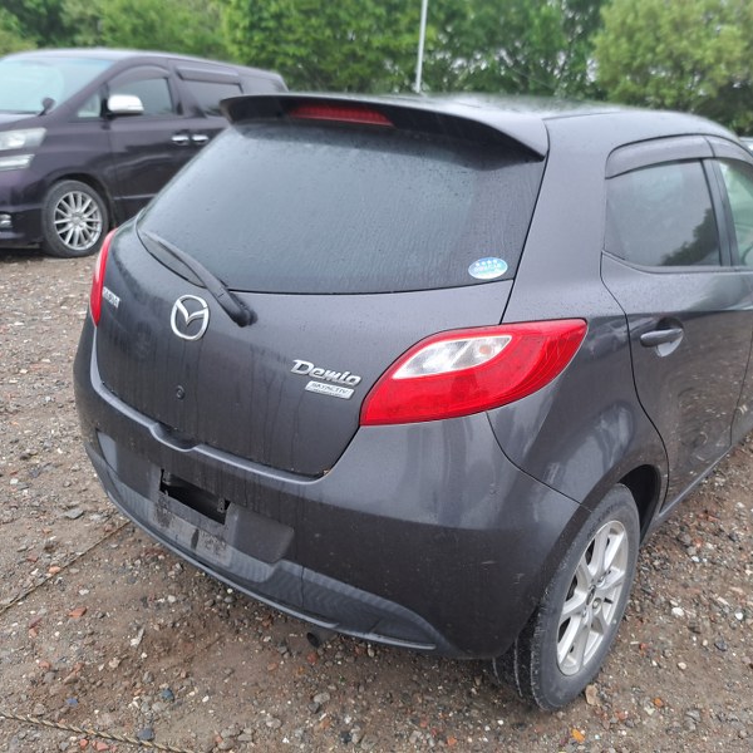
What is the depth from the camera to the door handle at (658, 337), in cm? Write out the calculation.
Edges: (639, 340), (682, 334)
True span across the line of sight ≈ 10.0 cm
Span in pixels = √((682 − 639)² + (340 − 334)²) = 43 px
Focal length ≈ 700 px
Depth = focal length × true span ÷ span in pixels = 700 × 10.0 ÷ 43 = 162.8 cm
